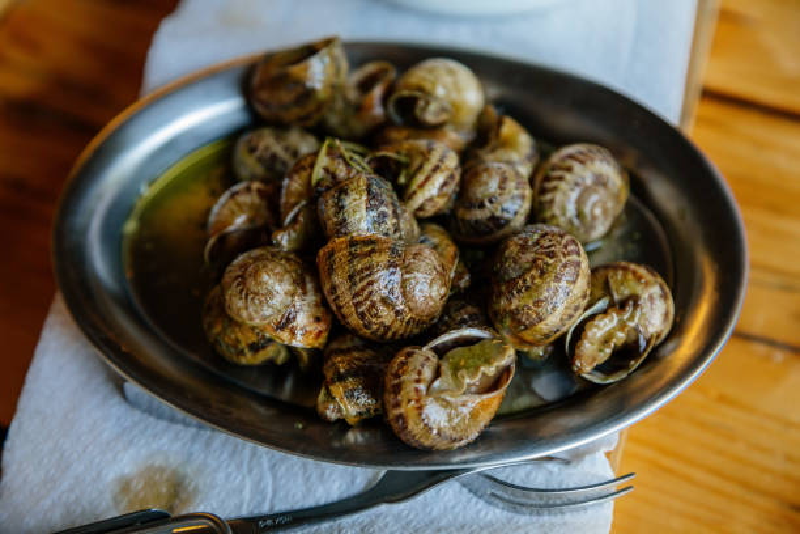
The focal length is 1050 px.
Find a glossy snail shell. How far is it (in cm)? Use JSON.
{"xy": [382, 285], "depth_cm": 27.5}
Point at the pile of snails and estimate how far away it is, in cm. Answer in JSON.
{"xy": [415, 246], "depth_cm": 28.0}
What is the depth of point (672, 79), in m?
0.382
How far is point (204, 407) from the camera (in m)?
0.289
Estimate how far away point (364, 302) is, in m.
0.276
